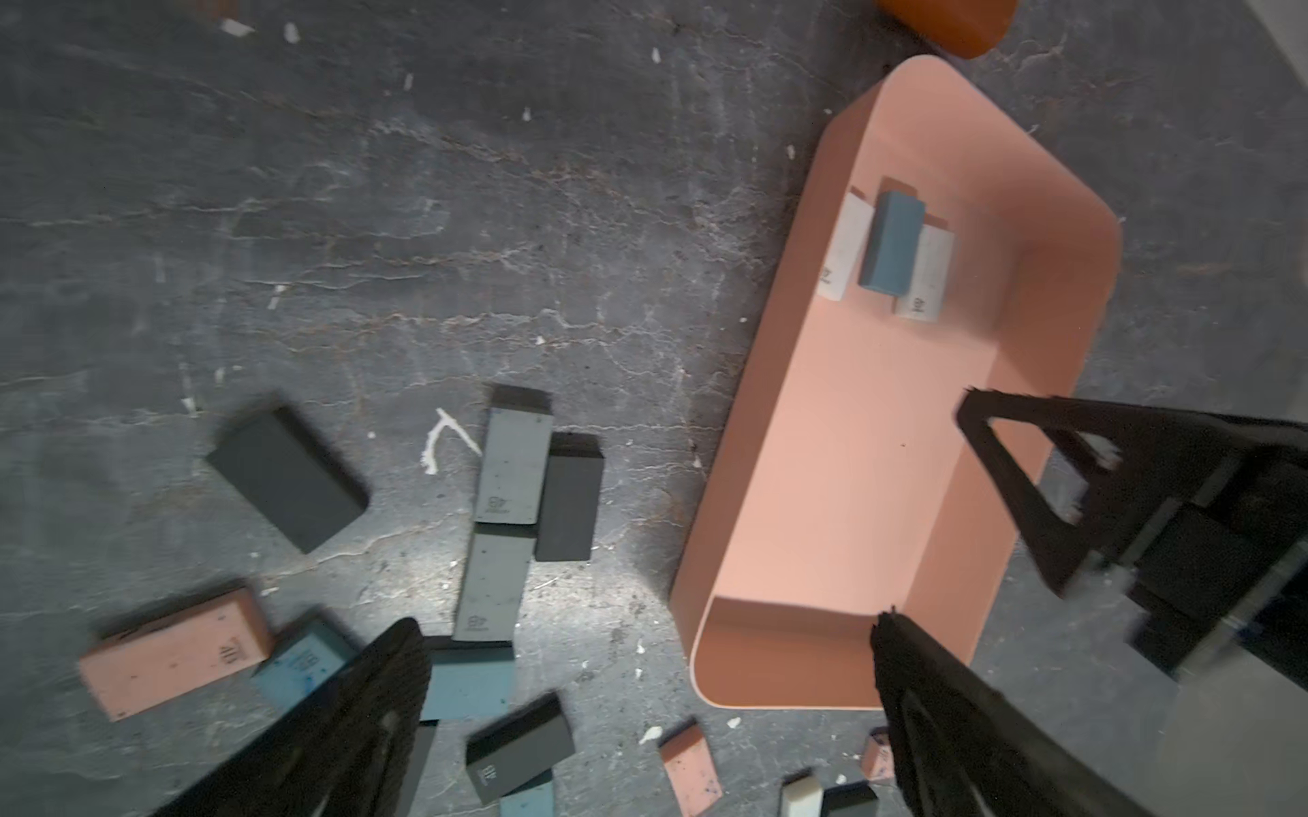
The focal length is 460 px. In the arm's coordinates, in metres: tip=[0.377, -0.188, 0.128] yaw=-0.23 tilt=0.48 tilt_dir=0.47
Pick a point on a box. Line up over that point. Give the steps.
Box: at (834, 460)
Where the gripper would land: (560, 482)
Gap right in the picture ~ 0.147 m
Gap up in the picture ~ -0.010 m (measured in the arm's xy plane; from this camera angle, the point appears above the landing spot)
Picture right, in the arm's axes = (cos(yaw), sin(yaw)) = (cos(-0.23), sin(-0.23)) = (0.974, -0.228)
Picture up, in the arm's axes = (-sin(yaw), cos(yaw)) = (0.228, 0.974)
Move = gap right * picture right + gap up * picture up = 0.147 * (0.974, -0.228) + (-0.010) * (0.228, 0.974) = (0.141, -0.043) m
Target = tip + move = (0.377, -0.188) + (0.141, -0.043) = (0.518, -0.231) m
Length of the move = sqrt(0.141**2 + (-0.043)**2) = 0.147 m
Already lined up (within 0.02 m)? 0.147 >= 0.02, so no
